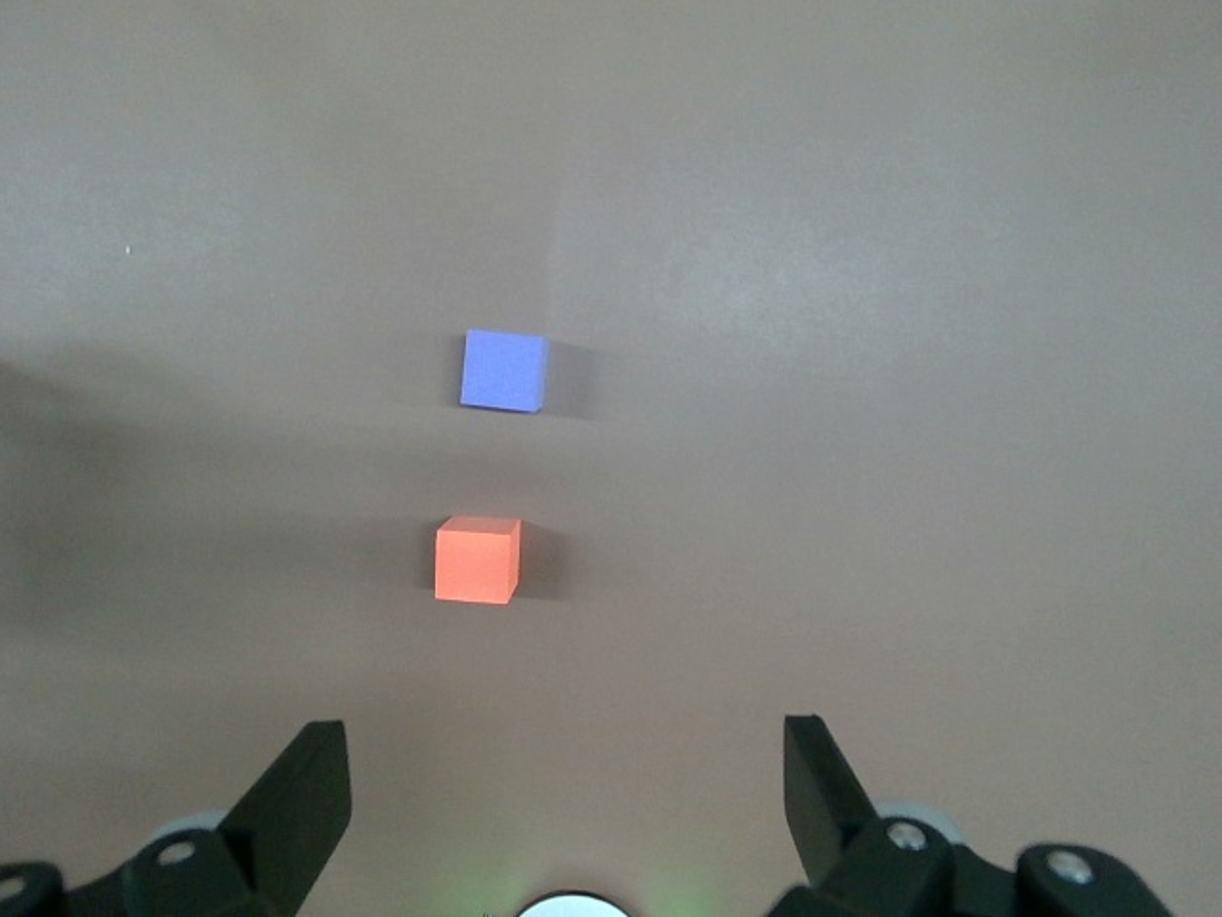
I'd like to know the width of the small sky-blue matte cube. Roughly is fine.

6 centimeters

